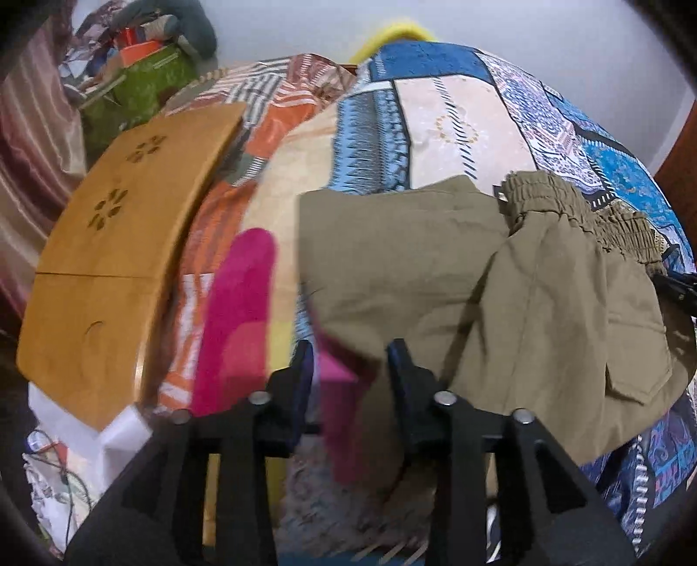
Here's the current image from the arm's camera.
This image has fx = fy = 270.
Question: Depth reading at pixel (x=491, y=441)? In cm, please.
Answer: 6.3

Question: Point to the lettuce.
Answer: lettuce not found

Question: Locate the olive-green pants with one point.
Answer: (x=501, y=301)

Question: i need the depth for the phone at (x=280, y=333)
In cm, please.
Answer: not visible

